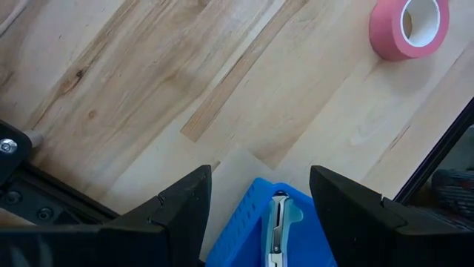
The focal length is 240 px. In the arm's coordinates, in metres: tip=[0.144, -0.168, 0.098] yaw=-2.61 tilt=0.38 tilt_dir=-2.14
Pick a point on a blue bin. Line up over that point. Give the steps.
Blue bin: pixel (252, 223)
Where the gripper would land: (210, 138)
Gap right in the image ~ 0.017 m
Gap up in the image ~ -0.053 m
Image right, in the arm's axes = (cos(yaw), sin(yaw)) = (cos(-2.61), sin(-2.61)) = (-0.862, -0.507)
Image up, in the arm's axes = (-sin(yaw), cos(yaw)) = (0.507, -0.862)
Move = gap right * image right + gap up * image up = 0.017 * (-0.862, -0.507) + (-0.053) * (0.507, -0.862) = (-0.042, 0.037) m
New position = tip + move = (0.144, -0.168) + (-0.042, 0.037) = (0.102, -0.131) m
Length of the move = sqrt((-0.042)**2 + 0.037**2) = 0.056 m
Already lined up (within 0.02 m)? 0.056 >= 0.02, so no
